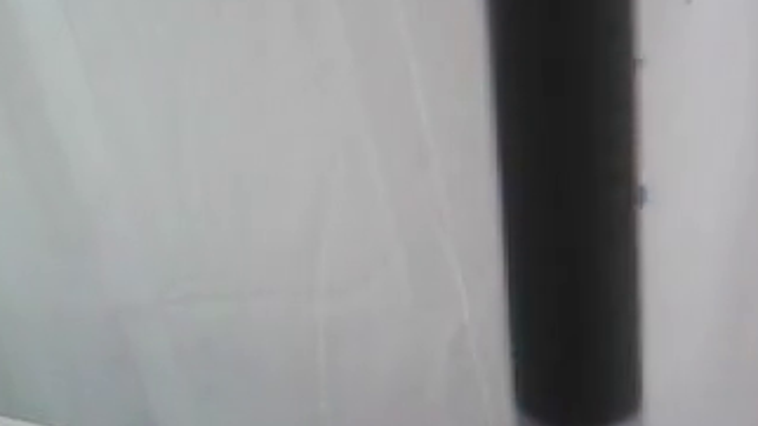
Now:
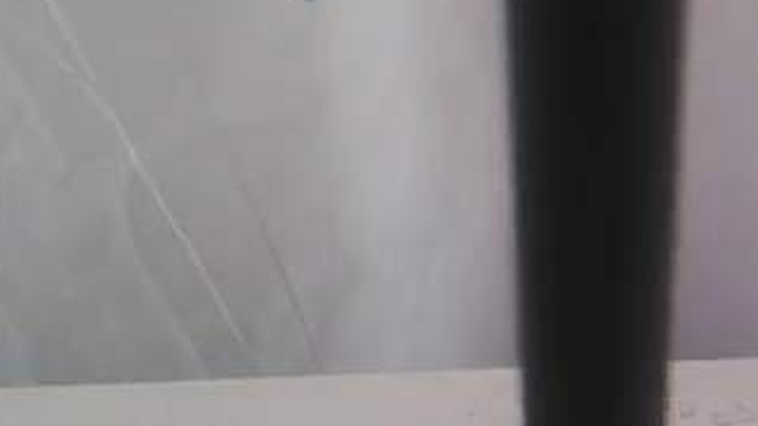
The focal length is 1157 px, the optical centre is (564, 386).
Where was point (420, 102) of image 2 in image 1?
[712, 312]
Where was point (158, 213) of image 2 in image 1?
[471, 366]
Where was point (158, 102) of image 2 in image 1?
[495, 270]
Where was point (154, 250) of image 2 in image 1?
[458, 398]
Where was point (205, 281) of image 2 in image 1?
out of view
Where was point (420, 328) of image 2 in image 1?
out of view
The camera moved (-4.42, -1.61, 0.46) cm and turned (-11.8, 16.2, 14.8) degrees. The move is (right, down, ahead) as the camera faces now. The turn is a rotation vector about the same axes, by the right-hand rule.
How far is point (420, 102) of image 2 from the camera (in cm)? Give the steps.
Same point in image 1: (712, 312)
Lens distortion: small
Corrected for the turn = (712, 312) rotated by (11.8, -16.2, -14.8) degrees = (327, 72)
Parallax in x = 327 - 420 = -93 px
Pixels from centre = 327 - 564 = -237 px
Depth = (focal length * move right - pixels from centre * move ahead) / parallax = (1157 * (-4.42) - (-237) * 0.46) / (-93) = (-5113.94 - (-109.02)) / (-93) = -5004.92 / (-93) = 53.8 cm
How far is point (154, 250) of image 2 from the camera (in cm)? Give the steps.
Same point in image 1: (458, 398)
Lens distortion: small
Corrected for the turn = (458, 398) rotated by (11.8, -16.2, -14.8) degrees = (82, 225)
Parallax in x = 82 - 154 = -72 px
Pixels from centre = 82 - 564 = -482 px
Depth = (focal length * move right - pixels from centre * move ahead) / parallax = (1157 * (-4.42) - (-482) * 0.46) / (-72) = (-5113.94 - (-221.72)) / (-72) = -4892.22 / (-72) = 67.9 cm
